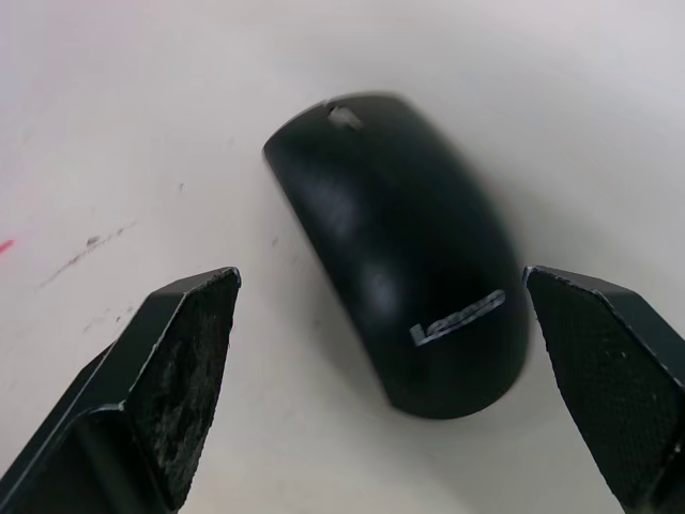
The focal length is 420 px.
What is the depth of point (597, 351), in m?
0.071
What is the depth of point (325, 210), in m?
0.122
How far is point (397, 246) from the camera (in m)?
0.113
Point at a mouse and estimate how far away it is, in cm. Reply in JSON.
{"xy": [408, 236], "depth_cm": 11.3}
